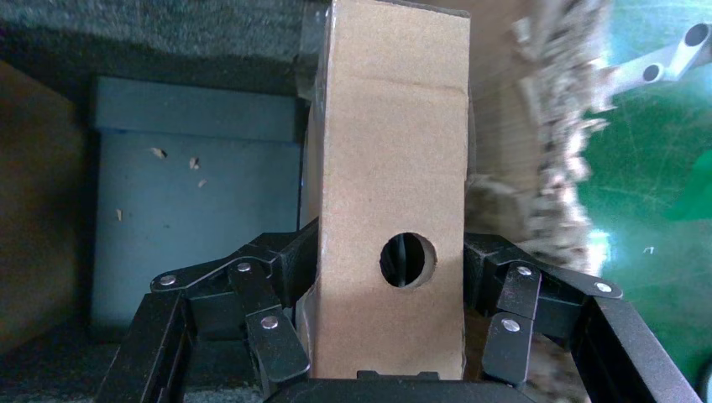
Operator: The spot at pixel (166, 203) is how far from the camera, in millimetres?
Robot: 314 mm
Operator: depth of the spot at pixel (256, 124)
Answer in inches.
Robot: 12 in
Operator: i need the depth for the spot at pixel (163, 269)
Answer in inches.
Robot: 12 in
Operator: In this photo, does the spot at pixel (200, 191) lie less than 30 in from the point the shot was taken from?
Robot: yes
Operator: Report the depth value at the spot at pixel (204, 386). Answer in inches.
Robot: 9 in
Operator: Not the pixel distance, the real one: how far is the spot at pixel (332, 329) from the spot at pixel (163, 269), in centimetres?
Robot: 25 cm
